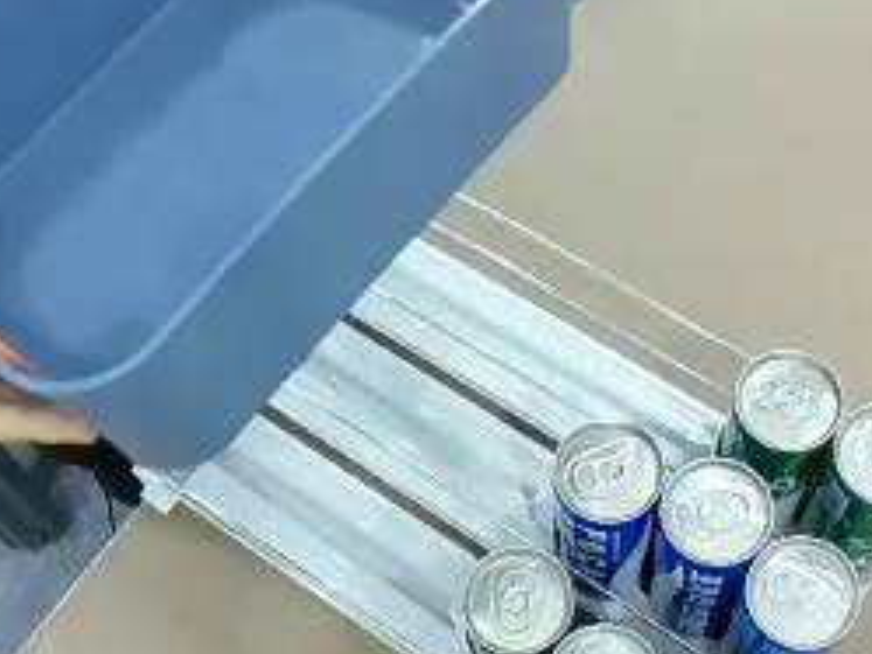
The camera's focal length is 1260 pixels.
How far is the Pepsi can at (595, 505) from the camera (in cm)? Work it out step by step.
Physical size ≈ 4.4 cm
Edge pixels: (558, 505), (656, 505)
Size in pixels = 656 - 558 = 98 px
Distance from the camera = focal length · physical size / size in pixels = 1260 · 4.4 / 98 = 56.6 cm
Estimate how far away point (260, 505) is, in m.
0.73
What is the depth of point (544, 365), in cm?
73.6
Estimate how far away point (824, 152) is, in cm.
77.1
